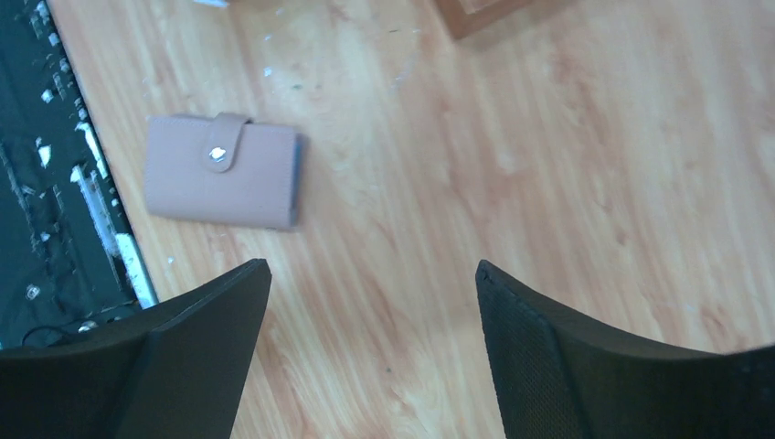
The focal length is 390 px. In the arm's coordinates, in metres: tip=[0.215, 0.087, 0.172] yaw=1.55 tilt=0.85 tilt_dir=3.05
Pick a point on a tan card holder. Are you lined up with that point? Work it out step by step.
Tan card holder: pixel (224, 160)
Where the gripper would land if lowered straight down: (358, 238)
Error right in the image ~ -0.096 m
Error up in the image ~ 0.057 m
Image right, in the arm's axes = (cos(yaw), sin(yaw)) = (cos(1.55), sin(1.55)) = (0.021, 1.000)
Image up, in the arm's axes = (-sin(yaw), cos(yaw)) = (-1.000, 0.021)
Move = error right * image right + error up * image up = -0.096 * (0.021, 1.000) + 0.057 * (-1.000, 0.021) = (-0.059, -0.095) m
New position = tip + move = (0.215, 0.087) + (-0.059, -0.095) = (0.156, -0.008) m
Length of the move = sqrt((-0.059)**2 + (-0.095)**2) = 0.112 m
Lined up (within 0.02 m)? 0.112 >= 0.02, so no
